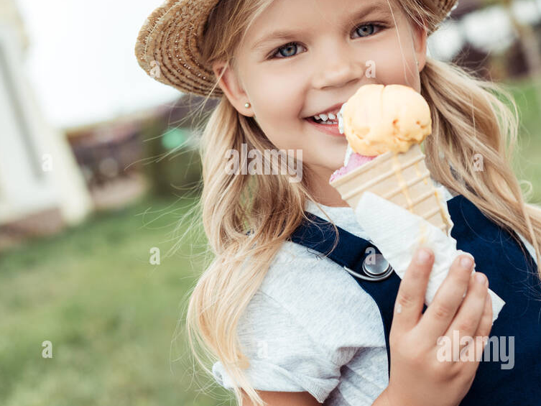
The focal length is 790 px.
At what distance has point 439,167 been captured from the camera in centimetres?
204

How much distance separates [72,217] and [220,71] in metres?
13.1

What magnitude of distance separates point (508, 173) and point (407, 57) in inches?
20.6

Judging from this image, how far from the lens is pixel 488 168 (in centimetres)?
207

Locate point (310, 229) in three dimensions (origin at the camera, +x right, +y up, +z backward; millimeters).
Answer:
(90, -60, -1795)

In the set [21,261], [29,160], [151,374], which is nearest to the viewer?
[151,374]

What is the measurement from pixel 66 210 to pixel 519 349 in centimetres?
1364

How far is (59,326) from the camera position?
7891mm

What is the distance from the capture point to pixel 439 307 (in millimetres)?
1428

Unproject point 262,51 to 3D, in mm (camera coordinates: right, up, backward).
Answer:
(-17, 332, -1729)

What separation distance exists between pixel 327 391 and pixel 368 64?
0.69 metres

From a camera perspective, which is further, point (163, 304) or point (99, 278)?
point (99, 278)

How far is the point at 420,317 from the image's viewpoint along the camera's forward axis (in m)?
1.49

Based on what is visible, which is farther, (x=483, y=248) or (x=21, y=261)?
(x=21, y=261)

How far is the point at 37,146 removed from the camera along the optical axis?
14.8 m

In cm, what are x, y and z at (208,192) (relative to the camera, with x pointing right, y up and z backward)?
(-16, 3, -201)

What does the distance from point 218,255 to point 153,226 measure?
10705 millimetres

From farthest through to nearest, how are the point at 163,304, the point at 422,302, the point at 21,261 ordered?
the point at 21,261, the point at 163,304, the point at 422,302

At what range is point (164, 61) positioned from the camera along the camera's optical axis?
6.70 ft

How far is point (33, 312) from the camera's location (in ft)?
29.3

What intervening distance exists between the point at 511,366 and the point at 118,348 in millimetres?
5609

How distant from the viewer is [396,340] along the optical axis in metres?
1.49

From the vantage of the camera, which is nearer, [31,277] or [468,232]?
[468,232]
